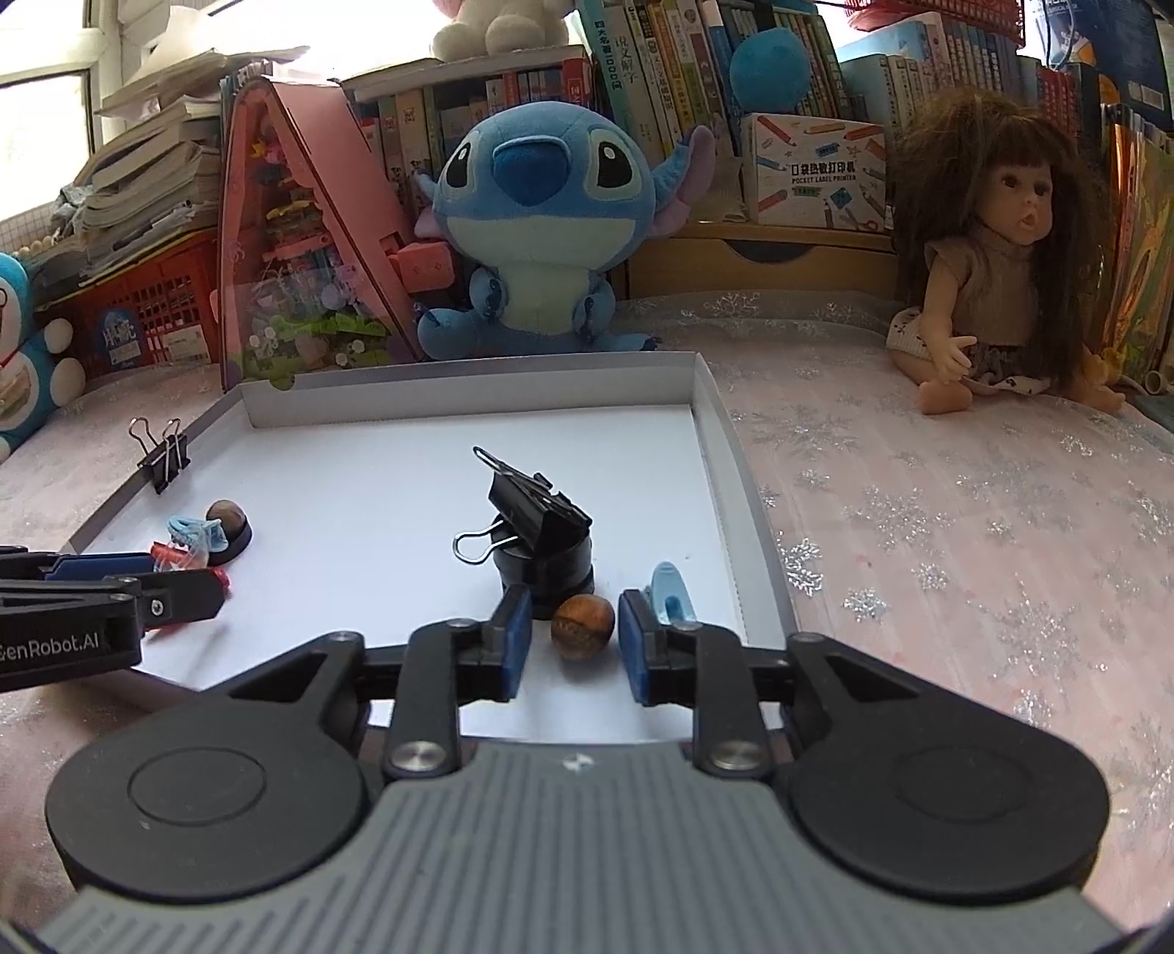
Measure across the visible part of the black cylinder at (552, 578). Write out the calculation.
Physical size ≈ 3.1 cm
Opposite edges: (502, 584), (593, 574)
Size in pixels = √((593 − 502)² + (584 − 574)²) = 92 px
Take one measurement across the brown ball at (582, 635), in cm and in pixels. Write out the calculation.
Physical size ≈ 2.1 cm
Opposite edges: (582, 594), (582, 659)
Size in pixels = 659 − 594 = 65 px
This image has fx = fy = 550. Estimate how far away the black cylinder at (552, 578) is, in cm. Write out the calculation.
Depth = focal length × physical size / size in pixels = 550 × 3.1 / 92 = 18.5 cm
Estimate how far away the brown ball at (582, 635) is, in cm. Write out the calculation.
Depth = focal length × physical size / size in pixels = 550 × 2.1 / 65 = 17.8 cm
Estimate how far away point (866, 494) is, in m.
0.232
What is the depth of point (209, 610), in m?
0.158
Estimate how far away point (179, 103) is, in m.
0.317
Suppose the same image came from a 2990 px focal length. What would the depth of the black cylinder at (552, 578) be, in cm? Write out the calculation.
Depth = focal length × physical size / size in pixels = 2990 × 3.1 / 92 = 100.8 cm
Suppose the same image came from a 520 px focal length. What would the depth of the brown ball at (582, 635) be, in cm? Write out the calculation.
Depth = focal length × physical size / size in pixels = 520 × 2.1 / 65 = 16.8 cm
